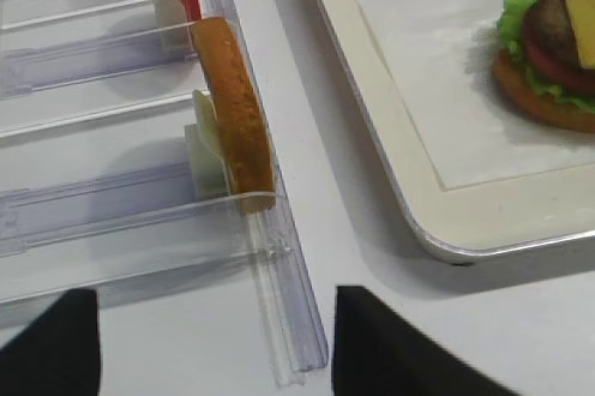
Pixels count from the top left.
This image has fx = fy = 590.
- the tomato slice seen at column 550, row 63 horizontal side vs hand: right
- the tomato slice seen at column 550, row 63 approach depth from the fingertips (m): 0.218
